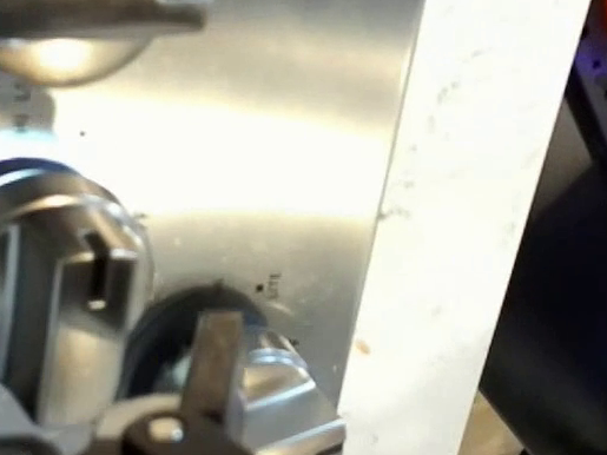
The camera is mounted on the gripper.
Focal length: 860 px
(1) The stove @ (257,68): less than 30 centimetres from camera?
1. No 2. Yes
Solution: 2.
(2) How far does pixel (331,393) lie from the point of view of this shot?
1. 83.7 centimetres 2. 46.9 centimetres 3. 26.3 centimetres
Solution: 3.
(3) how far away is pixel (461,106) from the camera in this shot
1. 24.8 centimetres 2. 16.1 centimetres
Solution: 1.
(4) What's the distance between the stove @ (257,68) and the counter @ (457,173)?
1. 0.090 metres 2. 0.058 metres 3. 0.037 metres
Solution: 1.
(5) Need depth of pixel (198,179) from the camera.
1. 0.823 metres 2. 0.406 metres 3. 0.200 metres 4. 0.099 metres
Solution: 3.
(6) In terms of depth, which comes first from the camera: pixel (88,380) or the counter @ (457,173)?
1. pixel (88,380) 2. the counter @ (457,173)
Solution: 1.
